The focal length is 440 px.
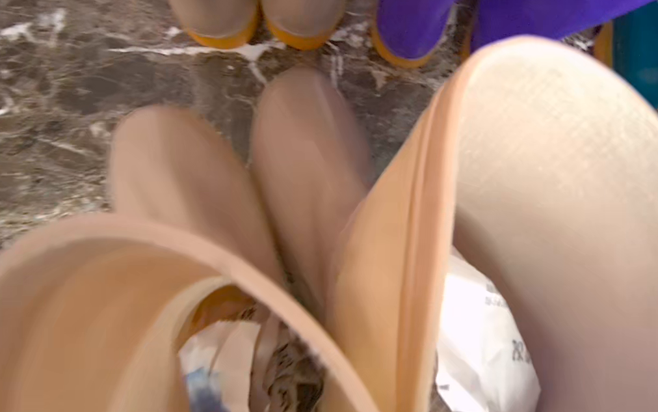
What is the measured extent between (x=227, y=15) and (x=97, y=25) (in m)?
0.11

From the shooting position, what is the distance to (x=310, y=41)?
0.35 meters

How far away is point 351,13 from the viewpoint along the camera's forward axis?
37.4cm

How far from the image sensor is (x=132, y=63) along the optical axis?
363 millimetres

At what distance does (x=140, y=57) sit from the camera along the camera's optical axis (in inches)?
14.34

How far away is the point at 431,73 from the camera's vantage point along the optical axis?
0.37 metres

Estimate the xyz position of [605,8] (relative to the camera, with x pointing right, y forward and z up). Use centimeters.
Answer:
(14.8, 21.5, 9.9)

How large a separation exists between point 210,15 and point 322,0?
75mm

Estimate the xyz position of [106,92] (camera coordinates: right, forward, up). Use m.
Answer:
(-0.161, 0.361, 0.078)

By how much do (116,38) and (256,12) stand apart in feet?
0.35

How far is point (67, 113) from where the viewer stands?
14.12 inches

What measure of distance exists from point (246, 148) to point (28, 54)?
163 mm

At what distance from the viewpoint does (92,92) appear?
1.183 feet

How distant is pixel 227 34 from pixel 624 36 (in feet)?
1.06

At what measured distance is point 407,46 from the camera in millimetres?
326

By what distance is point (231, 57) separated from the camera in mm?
366

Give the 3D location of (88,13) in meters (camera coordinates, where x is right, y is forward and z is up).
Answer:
(-0.175, 0.366, 0.134)
